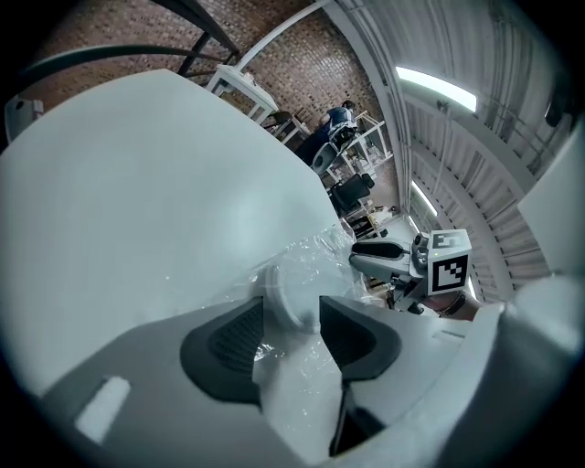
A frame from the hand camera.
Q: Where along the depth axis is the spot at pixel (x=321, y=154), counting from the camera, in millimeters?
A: roughly 1884 mm
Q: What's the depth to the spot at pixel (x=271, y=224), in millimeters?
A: roughly 179 mm
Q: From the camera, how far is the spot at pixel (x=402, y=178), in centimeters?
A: roughly 394.4 cm
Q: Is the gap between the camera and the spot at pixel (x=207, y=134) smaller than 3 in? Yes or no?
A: no
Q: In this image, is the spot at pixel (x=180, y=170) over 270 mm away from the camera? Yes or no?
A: no
